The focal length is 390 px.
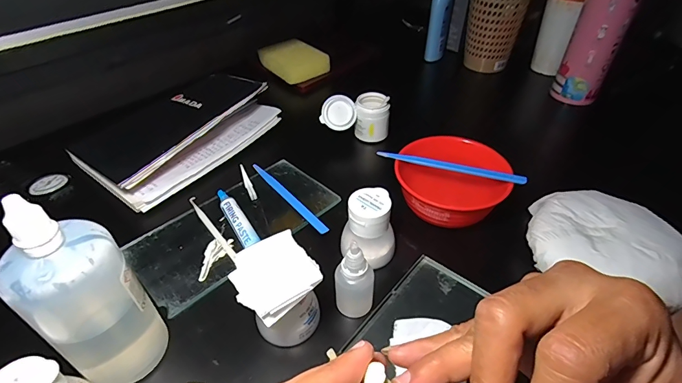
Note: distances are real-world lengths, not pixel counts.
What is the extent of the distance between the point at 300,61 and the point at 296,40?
71 mm

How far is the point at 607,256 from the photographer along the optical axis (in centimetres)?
31.1

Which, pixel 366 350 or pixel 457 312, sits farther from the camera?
pixel 457 312

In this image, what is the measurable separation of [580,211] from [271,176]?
0.312 meters

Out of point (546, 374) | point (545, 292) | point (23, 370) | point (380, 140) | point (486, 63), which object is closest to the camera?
point (546, 374)

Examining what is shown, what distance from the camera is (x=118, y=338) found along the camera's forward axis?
25.5 centimetres

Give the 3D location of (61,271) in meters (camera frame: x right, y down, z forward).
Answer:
(-0.151, 0.043, 0.209)

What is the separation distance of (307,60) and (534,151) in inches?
16.83

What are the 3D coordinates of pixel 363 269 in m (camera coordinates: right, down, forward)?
(0.017, 0.059, 0.290)

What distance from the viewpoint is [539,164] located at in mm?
685

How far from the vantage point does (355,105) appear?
0.479m

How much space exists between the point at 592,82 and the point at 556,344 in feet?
1.702

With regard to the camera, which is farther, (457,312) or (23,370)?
(457,312)

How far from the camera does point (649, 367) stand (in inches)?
5.97

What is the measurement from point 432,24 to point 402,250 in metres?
0.449

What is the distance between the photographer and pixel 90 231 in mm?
229

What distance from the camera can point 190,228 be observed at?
1.268 ft

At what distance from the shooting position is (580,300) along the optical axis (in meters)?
0.168

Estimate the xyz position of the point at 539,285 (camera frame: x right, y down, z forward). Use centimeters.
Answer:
(8.7, 4.2, 17.0)

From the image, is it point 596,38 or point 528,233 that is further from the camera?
point 596,38

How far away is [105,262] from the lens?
22.6cm

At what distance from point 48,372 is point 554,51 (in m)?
0.717

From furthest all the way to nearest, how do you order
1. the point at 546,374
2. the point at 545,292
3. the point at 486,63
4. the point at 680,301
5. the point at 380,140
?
the point at 486,63, the point at 380,140, the point at 680,301, the point at 545,292, the point at 546,374
